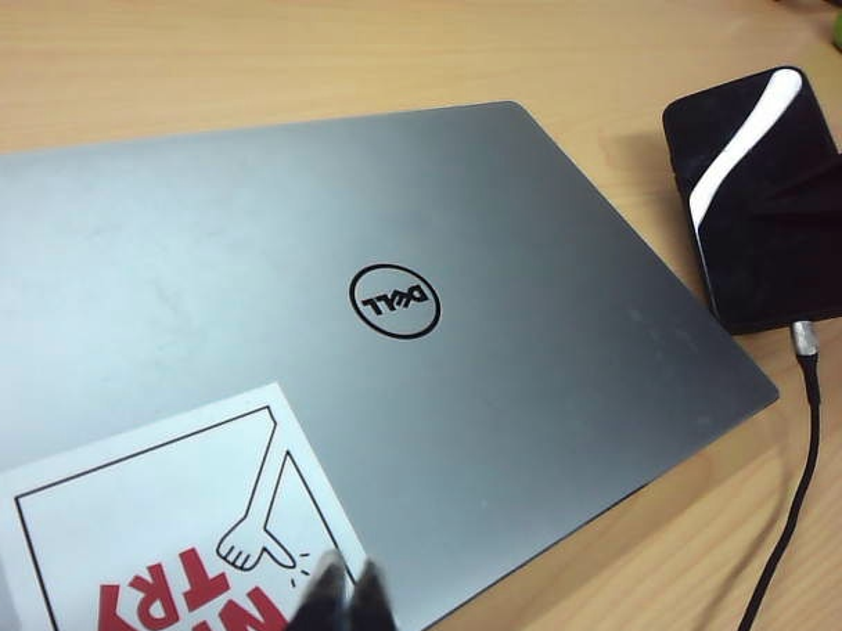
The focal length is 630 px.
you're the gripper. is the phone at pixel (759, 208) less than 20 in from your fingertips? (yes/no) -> Yes
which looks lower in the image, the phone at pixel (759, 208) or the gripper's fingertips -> The gripper's fingertips
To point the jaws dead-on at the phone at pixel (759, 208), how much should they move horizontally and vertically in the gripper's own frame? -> Right: 7.9 in / down: 1.2 in
